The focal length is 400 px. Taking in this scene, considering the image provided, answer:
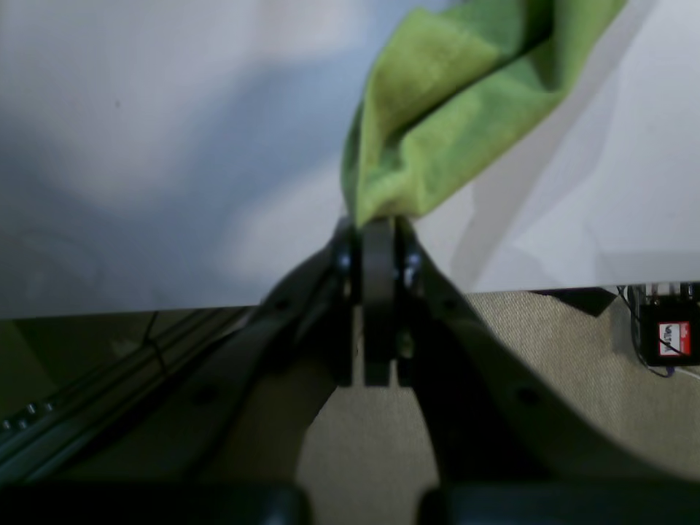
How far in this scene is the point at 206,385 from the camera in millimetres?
67

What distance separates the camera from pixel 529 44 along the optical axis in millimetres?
136

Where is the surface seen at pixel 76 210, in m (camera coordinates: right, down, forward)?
(-0.172, -0.033, 0.258)

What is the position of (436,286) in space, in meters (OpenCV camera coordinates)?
(0.020, 0.006, 0.091)

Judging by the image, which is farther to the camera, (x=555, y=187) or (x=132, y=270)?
(x=132, y=270)

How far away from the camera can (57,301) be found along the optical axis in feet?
0.924

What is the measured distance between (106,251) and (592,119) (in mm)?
285

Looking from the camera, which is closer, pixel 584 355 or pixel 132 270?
pixel 132 270

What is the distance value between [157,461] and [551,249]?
19.5cm

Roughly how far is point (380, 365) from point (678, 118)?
177 mm

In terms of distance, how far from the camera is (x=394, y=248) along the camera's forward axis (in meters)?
0.104

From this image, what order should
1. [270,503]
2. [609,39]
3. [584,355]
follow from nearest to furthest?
[270,503] < [609,39] < [584,355]

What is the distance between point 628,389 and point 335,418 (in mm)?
757

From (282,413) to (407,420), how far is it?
3.527 ft

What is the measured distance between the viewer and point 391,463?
1.103 meters

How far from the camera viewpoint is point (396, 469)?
1.103m

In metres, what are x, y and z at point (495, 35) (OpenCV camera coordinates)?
(0.049, -0.077, 0.132)

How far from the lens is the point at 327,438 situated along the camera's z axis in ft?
3.789

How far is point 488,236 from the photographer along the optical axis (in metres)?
0.204

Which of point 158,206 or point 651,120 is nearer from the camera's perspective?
point 651,120

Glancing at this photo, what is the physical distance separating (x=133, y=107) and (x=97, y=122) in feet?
0.090

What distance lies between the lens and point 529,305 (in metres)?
0.920

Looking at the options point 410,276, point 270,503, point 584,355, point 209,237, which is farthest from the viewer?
point 584,355
